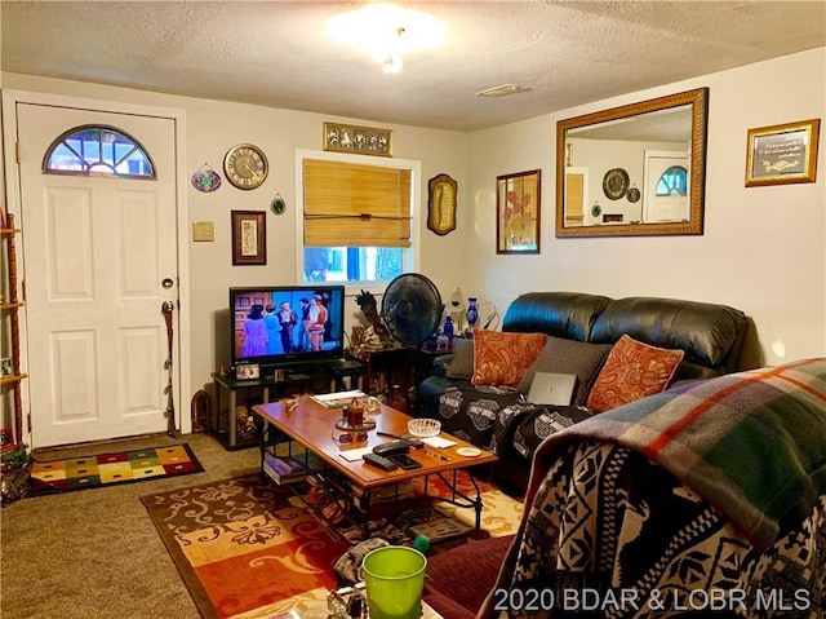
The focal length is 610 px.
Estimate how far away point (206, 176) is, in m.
4.33
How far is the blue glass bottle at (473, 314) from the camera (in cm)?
523.4
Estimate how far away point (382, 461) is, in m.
2.49
